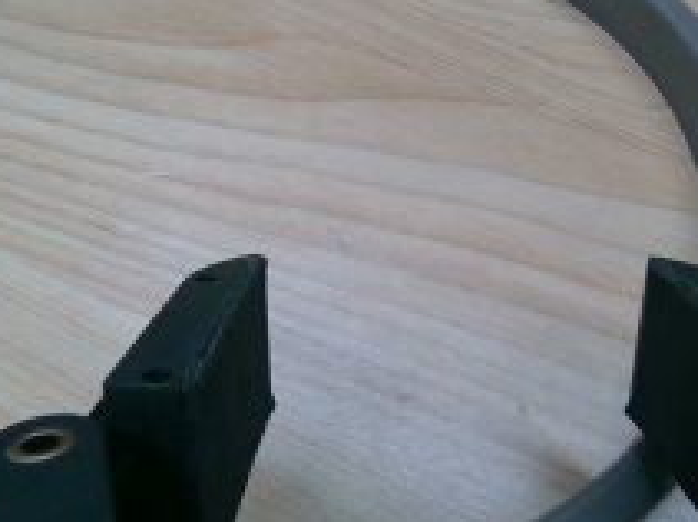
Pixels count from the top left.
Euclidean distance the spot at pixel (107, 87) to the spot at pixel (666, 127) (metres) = 0.130
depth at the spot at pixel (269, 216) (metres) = 0.147
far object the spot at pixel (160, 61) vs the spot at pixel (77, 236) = spot at pixel (160, 61)
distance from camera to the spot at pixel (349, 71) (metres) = 0.174
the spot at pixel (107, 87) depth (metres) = 0.170
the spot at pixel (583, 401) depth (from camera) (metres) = 0.121
